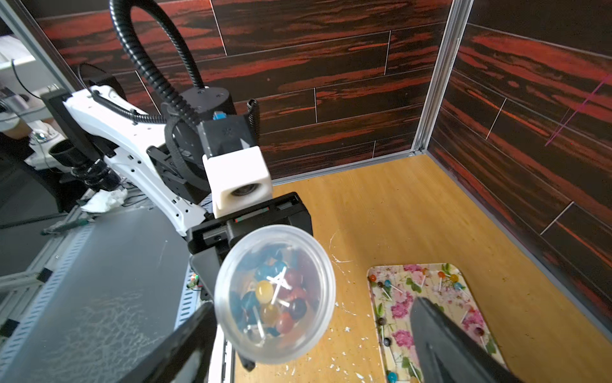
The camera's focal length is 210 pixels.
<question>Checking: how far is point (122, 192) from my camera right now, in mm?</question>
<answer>Approx. 756 mm</answer>
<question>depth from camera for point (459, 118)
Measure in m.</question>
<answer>Approx. 0.671 m</answer>
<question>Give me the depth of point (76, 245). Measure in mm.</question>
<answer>Approx. 655 mm</answer>
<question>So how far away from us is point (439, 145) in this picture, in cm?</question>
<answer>Approx. 77.4 cm</answer>
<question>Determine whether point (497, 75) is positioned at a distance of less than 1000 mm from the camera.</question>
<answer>Yes</answer>
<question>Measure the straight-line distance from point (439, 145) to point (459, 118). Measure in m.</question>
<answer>Approx. 0.118 m</answer>
